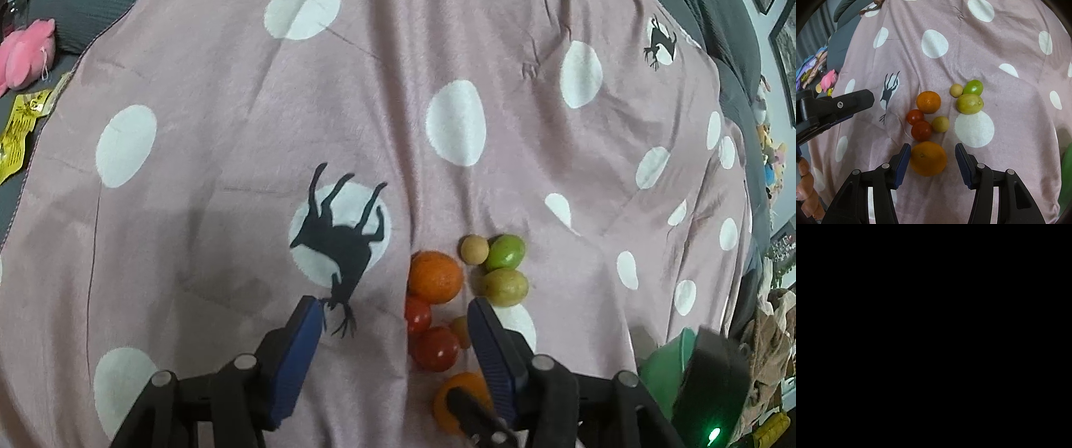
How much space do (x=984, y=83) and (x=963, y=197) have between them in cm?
19.7

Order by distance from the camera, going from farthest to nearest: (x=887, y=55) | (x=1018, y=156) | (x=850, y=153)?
(x=887, y=55)
(x=850, y=153)
(x=1018, y=156)

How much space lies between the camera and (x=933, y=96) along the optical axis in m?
0.170

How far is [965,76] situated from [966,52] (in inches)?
2.41

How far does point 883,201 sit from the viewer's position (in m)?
0.042

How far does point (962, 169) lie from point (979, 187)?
0.034 meters

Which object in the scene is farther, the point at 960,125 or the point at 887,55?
the point at 887,55

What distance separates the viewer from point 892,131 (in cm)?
14.0

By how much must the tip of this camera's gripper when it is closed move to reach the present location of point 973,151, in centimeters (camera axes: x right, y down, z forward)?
(5.6, 1.2, 1.1)

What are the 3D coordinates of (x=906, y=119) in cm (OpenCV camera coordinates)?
(-4.2, 0.3, 16.6)

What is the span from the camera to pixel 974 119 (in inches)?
6.70

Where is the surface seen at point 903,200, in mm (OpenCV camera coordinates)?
(-38, 104, 100)

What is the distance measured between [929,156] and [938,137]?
53 mm

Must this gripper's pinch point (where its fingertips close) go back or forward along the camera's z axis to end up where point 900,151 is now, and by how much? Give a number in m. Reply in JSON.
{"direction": "back", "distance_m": 0.031}

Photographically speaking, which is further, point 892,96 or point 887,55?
point 887,55

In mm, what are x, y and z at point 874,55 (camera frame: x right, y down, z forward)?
(-158, -168, 217)

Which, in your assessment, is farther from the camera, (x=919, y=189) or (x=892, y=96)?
(x=892, y=96)

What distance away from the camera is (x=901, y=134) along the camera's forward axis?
153 millimetres

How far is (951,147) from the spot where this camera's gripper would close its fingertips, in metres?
0.032

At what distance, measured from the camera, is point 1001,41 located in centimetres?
15.8

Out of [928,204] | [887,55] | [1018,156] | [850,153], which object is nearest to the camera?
[928,204]

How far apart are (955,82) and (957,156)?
14.5 centimetres

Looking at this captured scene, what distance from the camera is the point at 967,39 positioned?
0.623 feet

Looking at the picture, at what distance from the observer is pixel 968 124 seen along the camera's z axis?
16.7 centimetres

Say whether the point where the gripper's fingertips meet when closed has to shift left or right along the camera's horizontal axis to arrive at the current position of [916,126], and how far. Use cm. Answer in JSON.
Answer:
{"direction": "left", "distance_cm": 2.6}

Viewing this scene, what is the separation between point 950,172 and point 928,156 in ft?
0.151

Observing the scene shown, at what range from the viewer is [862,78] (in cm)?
22.9
